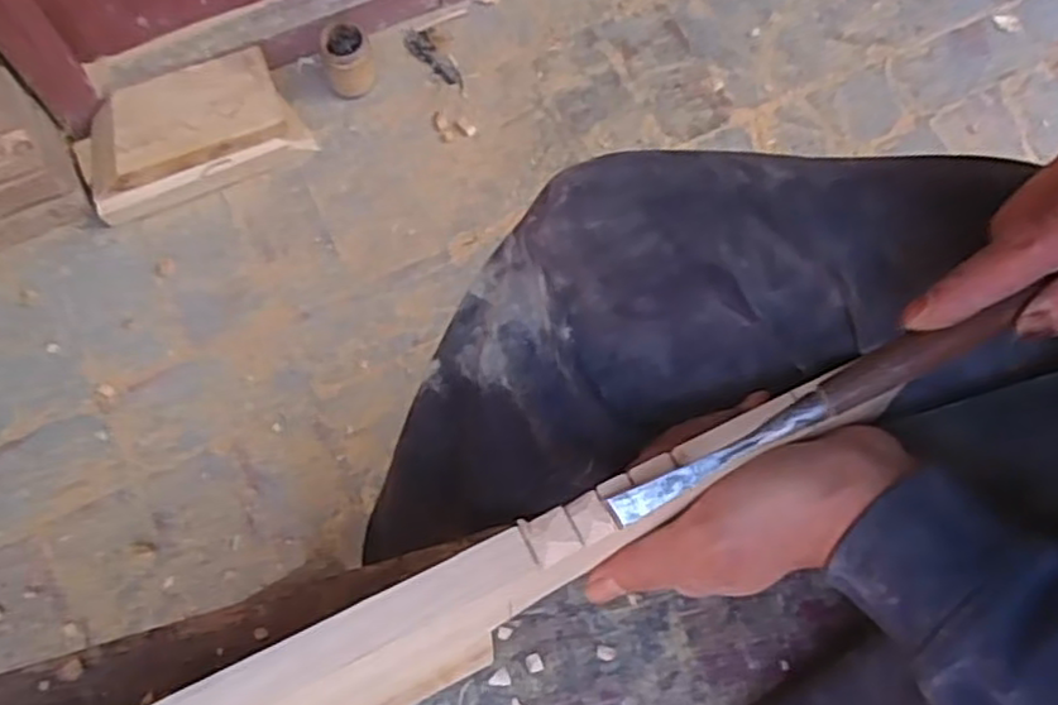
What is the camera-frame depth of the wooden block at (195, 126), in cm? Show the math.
Opposite edges: (84, 173), (289, 103)
True span parallel to the image plane ≈ 28.4 cm
Span in pixels = sqrt((289 - 84)^2 + (173 - 103)^2) = 217 px
Focal length ≈ 820 px
Depth = focal length * true span / span in pixels = 820 * 28.4 / 217 = 107.3 cm
